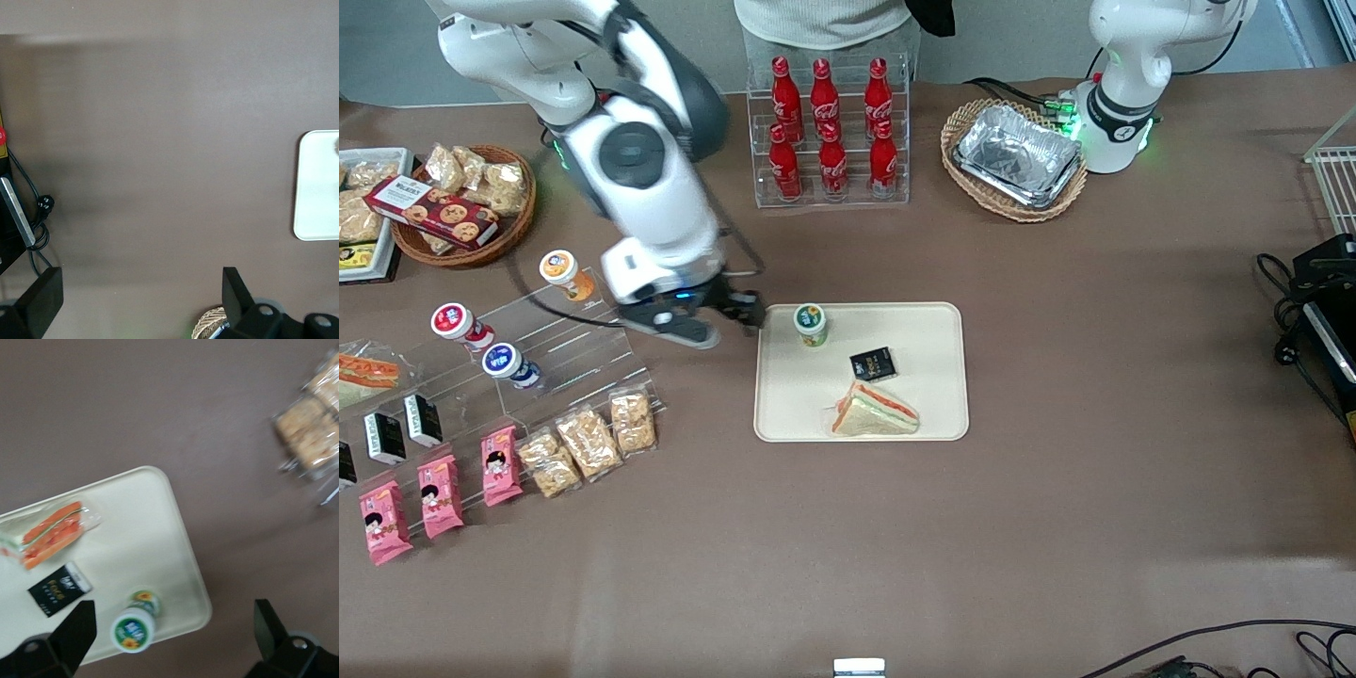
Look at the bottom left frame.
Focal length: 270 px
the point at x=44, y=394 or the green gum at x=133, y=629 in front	The green gum at x=133, y=629.
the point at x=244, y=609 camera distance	0.42m.
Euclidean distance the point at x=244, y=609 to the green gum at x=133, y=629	0.18m.
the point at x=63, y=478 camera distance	0.44m.
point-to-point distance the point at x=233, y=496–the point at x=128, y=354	0.26m.
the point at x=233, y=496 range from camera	0.41m.
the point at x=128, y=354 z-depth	0.41m.
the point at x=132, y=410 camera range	0.41m.
